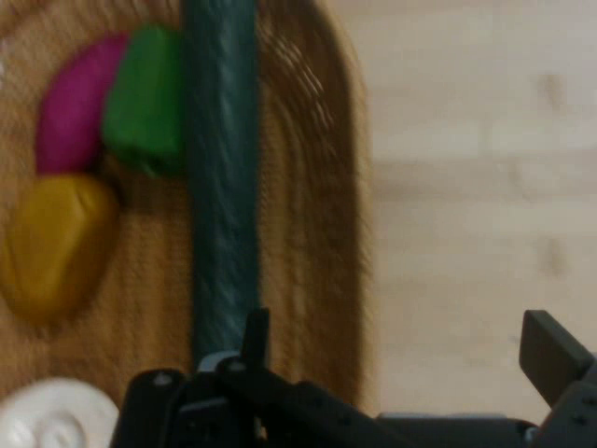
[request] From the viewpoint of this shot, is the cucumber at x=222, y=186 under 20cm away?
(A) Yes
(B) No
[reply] B
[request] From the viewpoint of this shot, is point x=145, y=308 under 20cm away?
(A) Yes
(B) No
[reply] B
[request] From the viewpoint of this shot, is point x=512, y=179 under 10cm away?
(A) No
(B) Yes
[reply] A
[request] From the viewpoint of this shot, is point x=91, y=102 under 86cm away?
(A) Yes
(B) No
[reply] A
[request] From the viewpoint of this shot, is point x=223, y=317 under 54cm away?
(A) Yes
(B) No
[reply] A
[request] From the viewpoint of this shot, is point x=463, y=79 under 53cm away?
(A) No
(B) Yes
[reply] B
